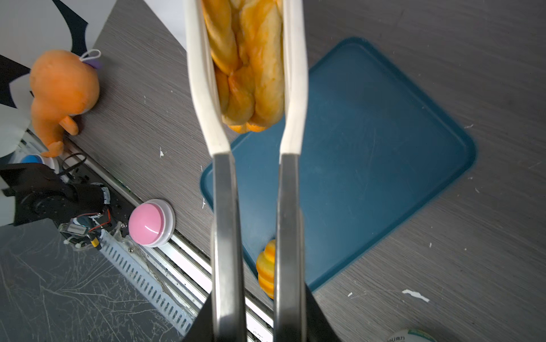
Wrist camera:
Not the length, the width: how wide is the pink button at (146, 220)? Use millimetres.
68
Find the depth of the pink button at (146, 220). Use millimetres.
353
